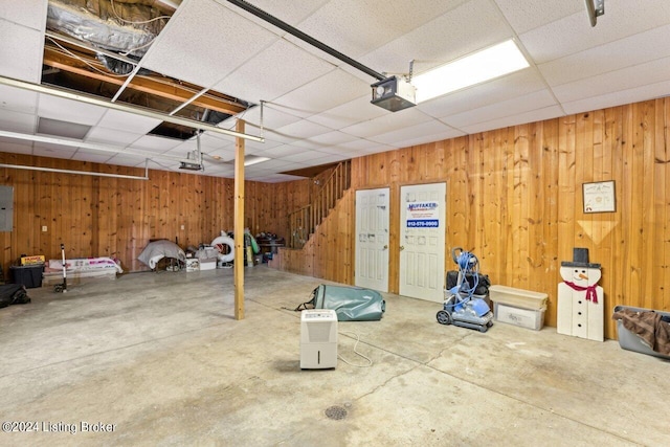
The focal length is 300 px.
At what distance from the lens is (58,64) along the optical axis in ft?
9.30

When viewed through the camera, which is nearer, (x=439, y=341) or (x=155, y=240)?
(x=439, y=341)

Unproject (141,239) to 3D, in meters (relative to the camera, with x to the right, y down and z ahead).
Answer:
(-5.18, 0.42, 8.11)

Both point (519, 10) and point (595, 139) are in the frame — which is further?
point (595, 139)

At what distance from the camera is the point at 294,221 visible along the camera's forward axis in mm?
9977

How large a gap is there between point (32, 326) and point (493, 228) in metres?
6.51

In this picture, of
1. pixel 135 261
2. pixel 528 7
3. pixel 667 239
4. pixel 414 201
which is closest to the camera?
pixel 528 7

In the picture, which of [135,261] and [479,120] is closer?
[479,120]

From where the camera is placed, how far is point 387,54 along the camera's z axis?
8.46 feet

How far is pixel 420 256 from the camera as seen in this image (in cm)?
545

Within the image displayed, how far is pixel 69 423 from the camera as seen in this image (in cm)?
207

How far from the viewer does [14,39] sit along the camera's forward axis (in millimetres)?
2389

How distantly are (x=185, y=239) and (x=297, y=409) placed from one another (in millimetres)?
7903

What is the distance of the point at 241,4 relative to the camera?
1693 millimetres

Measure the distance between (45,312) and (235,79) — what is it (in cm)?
457

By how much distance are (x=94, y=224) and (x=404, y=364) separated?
807 cm

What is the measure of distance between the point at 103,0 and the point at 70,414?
9.50ft

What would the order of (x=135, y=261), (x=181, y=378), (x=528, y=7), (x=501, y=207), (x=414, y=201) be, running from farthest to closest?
(x=135, y=261) → (x=414, y=201) → (x=501, y=207) → (x=181, y=378) → (x=528, y=7)

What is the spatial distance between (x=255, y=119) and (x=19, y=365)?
3.64 m

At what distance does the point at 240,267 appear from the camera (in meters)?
4.25

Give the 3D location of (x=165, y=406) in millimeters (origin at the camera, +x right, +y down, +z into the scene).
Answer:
(-1260, 1365, 2254)

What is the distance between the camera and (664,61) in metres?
2.62

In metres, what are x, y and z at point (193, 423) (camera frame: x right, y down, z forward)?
(-0.97, 1.37, 2.07)
